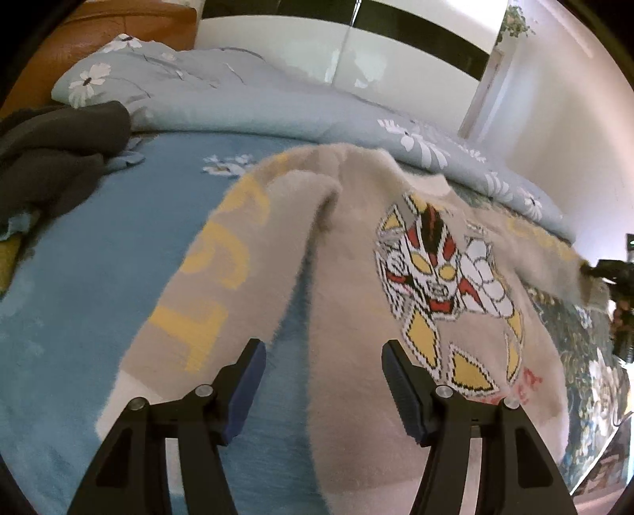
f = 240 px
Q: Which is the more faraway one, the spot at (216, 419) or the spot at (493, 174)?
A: The spot at (493, 174)
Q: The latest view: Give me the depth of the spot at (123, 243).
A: About 0.194 meters
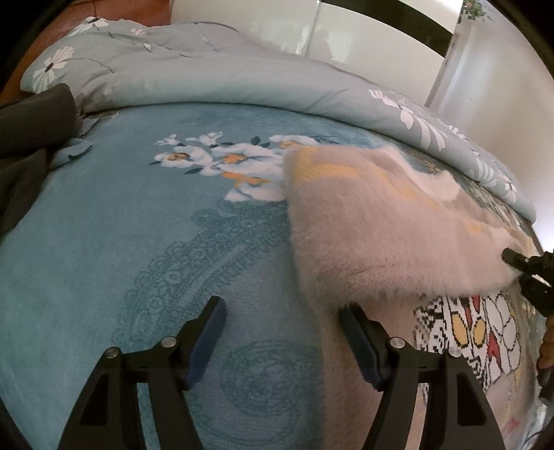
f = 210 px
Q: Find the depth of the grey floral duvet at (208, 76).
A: About 0.277 meters
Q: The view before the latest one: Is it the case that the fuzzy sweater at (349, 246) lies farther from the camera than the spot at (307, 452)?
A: Yes
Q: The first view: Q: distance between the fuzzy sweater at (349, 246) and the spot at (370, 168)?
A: About 0.133 meters
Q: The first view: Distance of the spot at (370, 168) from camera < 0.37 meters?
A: Yes
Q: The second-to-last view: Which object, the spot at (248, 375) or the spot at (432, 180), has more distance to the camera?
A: The spot at (432, 180)
